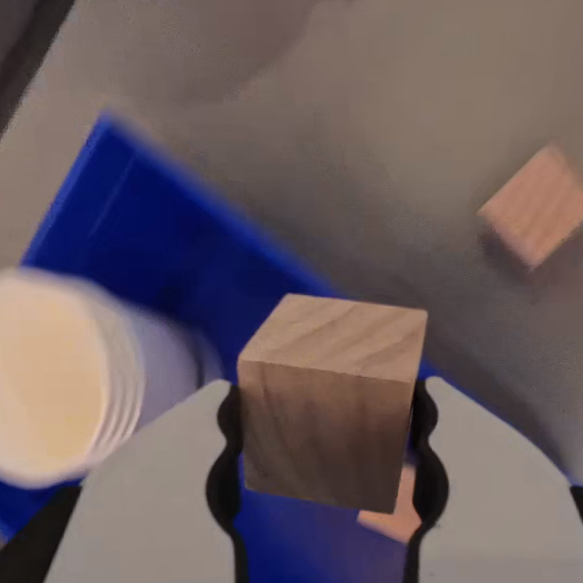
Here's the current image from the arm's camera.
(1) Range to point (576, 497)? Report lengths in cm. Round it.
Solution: 8 centimetres.
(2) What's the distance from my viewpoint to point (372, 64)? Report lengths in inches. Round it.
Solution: 14 inches or so.
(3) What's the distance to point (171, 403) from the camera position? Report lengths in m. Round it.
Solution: That's 0.29 metres.
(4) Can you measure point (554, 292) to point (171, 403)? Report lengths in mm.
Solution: Roughly 218 millimetres in a straight line.
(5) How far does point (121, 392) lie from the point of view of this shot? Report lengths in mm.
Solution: Estimated at 244 millimetres.
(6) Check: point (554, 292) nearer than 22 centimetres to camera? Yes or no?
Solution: no
